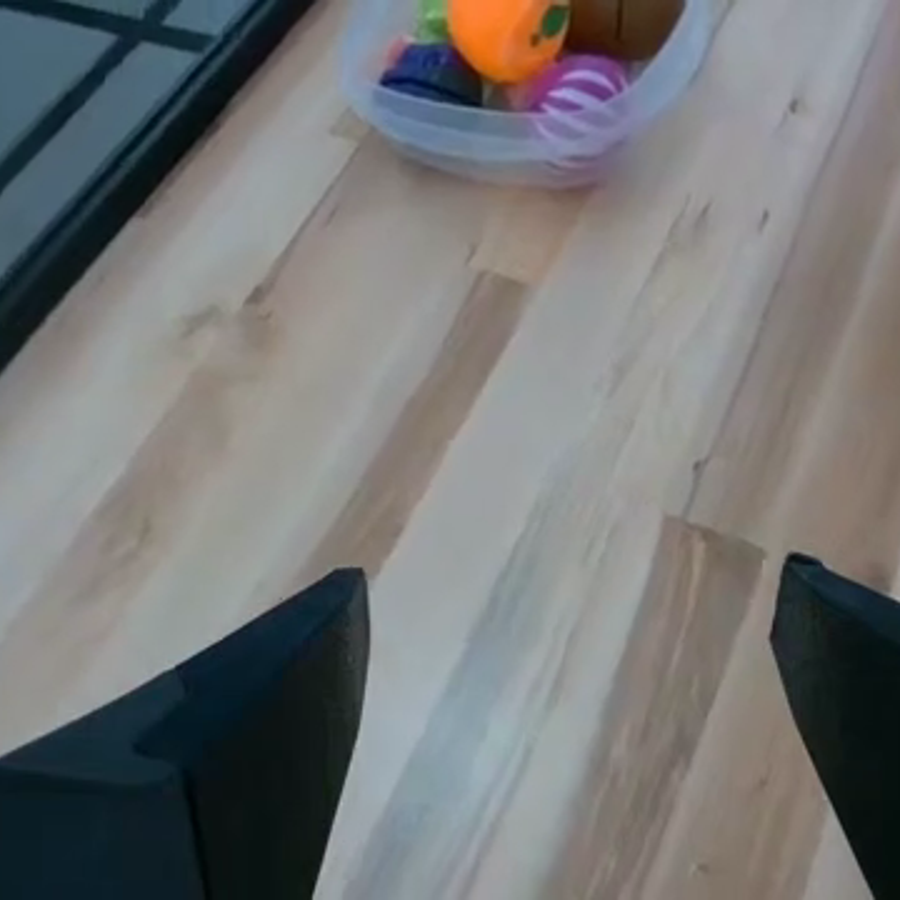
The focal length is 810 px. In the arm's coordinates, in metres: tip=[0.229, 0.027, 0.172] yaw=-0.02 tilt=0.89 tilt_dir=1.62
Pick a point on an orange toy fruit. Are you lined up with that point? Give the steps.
Orange toy fruit: at (508, 46)
Spot straight below the gripper: (573, 802)
Offset right in the image ~ -0.012 m
Offset up in the image ~ 0.302 m
Image right, in the arm's axes = (cos(yaw), sin(yaw)) = (cos(-0.02), sin(-0.02)) = (1.000, -0.020)
Image up, in the arm's axes = (-sin(yaw), cos(yaw)) = (0.020, 1.000)
Move = offset right * image right + offset up * image up = -0.012 * (1.000, -0.020) + 0.302 * (0.020, 1.000) = (-0.006, 0.302) m
Target = tip + move = (0.229, 0.027) + (-0.006, 0.302) = (0.223, 0.329) m
Distance to move = sqrt((-0.006)**2 + 0.302**2) = 0.302 m
Lined up (within 0.02 m)? 0.302 >= 0.02, so no
